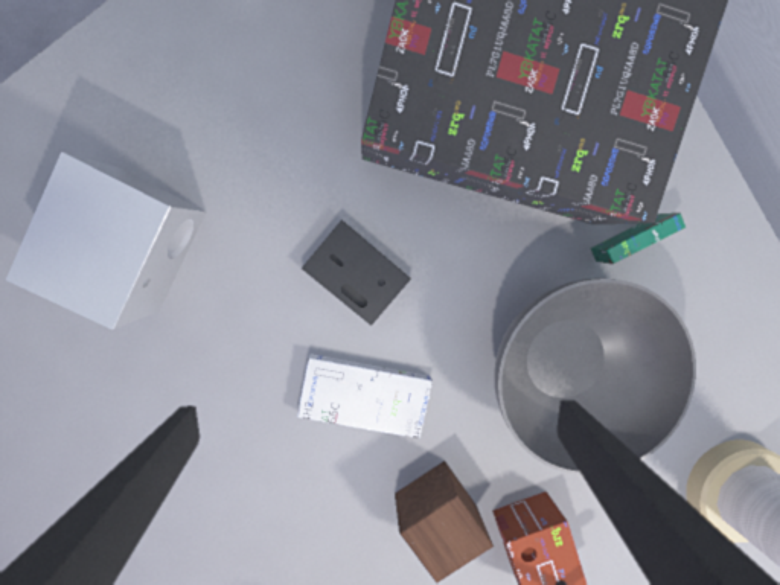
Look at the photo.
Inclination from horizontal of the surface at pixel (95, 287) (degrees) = 0°
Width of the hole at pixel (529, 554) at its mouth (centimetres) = 1.4 centimeters
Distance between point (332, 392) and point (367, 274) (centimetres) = 10.0 centimeters
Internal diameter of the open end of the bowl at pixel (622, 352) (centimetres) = 14.5 centimeters
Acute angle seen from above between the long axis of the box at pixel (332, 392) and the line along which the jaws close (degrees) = 12°
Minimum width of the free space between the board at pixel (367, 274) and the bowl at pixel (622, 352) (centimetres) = 8.4 centimeters
